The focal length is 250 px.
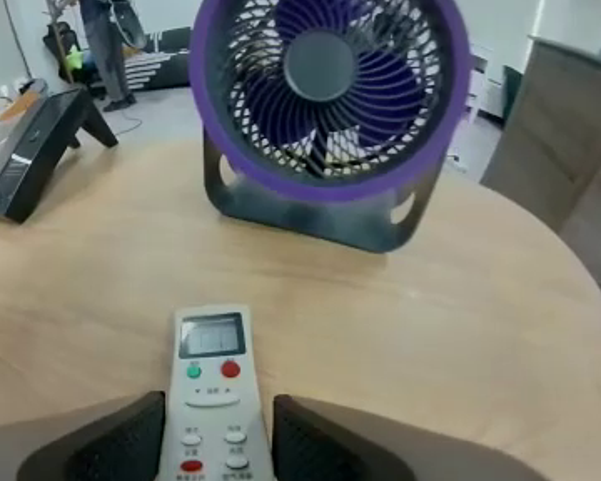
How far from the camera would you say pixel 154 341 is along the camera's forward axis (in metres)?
0.114

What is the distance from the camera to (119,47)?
1547 millimetres

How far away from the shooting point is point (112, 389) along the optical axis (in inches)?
3.51

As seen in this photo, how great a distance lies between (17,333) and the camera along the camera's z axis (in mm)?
90

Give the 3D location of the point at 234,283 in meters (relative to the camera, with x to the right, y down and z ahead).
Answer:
(-0.041, 0.027, 0.152)

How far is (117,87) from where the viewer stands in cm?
175.5

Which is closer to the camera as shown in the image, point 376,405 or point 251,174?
point 376,405

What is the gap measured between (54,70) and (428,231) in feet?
12.960

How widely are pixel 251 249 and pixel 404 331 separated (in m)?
0.112

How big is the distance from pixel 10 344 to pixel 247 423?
0.166 m

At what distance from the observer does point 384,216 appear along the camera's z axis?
199mm

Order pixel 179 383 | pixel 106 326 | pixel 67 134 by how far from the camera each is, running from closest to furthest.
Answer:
pixel 179 383, pixel 106 326, pixel 67 134

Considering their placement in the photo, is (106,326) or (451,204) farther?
(451,204)

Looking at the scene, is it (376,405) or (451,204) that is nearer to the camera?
(376,405)

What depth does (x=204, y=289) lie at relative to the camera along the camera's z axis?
14.5 cm

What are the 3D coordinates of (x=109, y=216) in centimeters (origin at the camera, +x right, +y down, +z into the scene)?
(-16.7, -2.6, 18.1)

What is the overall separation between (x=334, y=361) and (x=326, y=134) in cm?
12.5

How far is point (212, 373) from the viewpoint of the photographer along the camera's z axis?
90 mm

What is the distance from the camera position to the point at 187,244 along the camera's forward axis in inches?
6.65

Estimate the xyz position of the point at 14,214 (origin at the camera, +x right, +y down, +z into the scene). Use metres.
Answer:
(-0.289, -0.039, 0.154)

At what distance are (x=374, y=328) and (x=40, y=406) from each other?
0.197m

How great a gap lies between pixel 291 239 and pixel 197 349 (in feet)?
0.358

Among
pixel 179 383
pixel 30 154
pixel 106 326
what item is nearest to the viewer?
pixel 179 383
